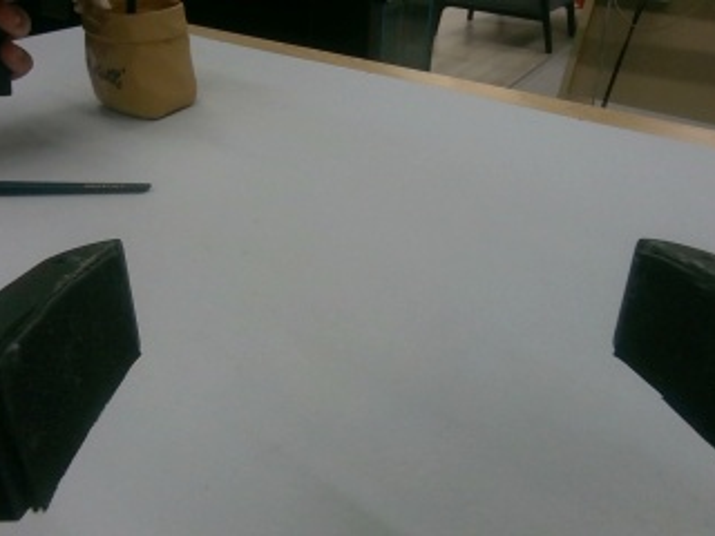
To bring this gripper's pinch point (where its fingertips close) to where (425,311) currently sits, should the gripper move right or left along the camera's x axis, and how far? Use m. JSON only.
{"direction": "right", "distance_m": 0.025}

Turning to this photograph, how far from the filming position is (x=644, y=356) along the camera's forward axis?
86 mm

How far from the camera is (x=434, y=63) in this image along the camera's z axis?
2844 mm

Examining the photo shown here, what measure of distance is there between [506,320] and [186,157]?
0.782ft

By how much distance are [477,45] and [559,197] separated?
3253mm

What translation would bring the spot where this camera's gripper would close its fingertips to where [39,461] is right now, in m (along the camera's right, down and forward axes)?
(-0.046, 0.019, -0.051)

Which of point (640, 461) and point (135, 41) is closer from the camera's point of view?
point (640, 461)

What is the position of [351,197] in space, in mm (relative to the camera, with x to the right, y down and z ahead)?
(-4, -43, 296)

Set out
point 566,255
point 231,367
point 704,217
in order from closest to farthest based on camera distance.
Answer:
point 231,367
point 566,255
point 704,217

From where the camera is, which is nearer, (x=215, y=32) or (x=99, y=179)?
(x=99, y=179)

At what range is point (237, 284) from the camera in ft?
0.754

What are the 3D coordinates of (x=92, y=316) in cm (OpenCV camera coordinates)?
(-4.1, 0.7, 7.4)

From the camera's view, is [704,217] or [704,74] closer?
[704,217]

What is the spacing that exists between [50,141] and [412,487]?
349mm

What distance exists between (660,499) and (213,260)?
20.5cm

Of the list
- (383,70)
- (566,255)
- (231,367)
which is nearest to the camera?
(231,367)

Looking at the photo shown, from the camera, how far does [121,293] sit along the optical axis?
0.083 metres

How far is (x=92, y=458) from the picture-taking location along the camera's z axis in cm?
15.9

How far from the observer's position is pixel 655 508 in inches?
5.98

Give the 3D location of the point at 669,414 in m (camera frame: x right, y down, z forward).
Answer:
(0.113, 0.053, 0.179)

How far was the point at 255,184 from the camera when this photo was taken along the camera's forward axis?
0.305m

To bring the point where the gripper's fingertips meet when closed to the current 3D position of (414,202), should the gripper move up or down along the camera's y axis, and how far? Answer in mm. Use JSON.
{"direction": "up", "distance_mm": 46}

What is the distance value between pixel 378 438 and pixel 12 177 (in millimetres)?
292

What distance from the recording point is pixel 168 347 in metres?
0.198

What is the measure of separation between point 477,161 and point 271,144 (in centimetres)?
14.6

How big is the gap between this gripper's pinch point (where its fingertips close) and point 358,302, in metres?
0.111

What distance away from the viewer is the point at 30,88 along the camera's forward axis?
431 millimetres
